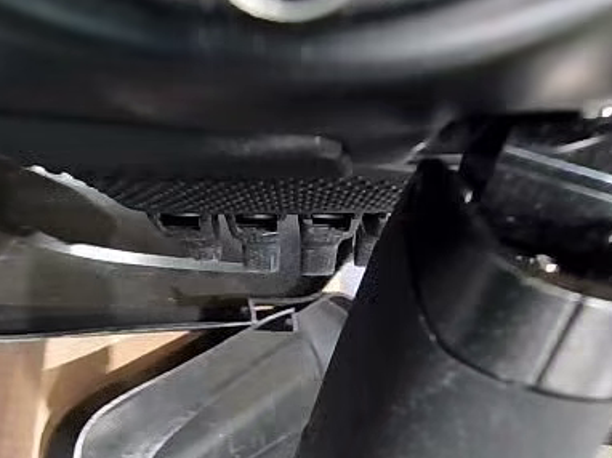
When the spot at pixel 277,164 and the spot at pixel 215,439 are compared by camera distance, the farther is the spot at pixel 215,439.
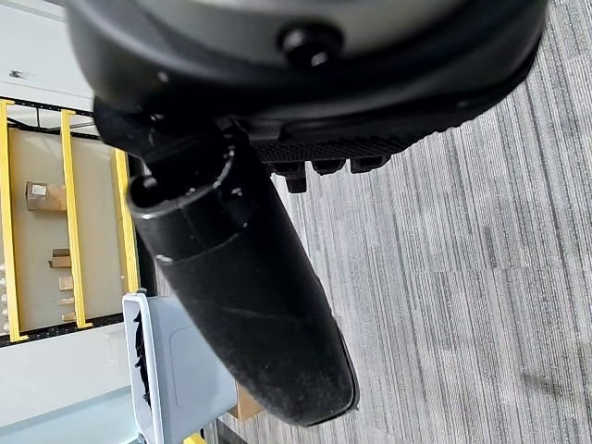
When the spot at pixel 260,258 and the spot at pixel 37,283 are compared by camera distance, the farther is the spot at pixel 37,283.
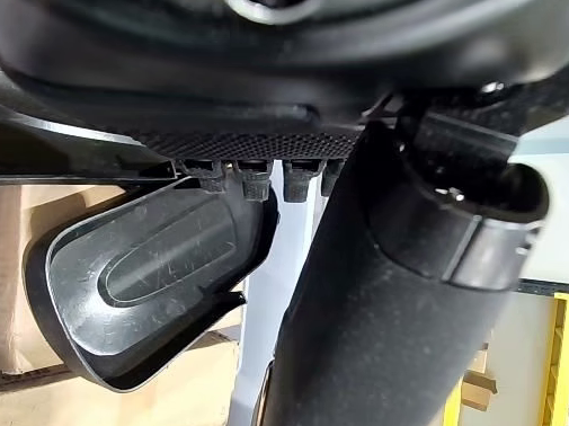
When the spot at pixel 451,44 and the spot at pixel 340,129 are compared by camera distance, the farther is the spot at pixel 340,129.
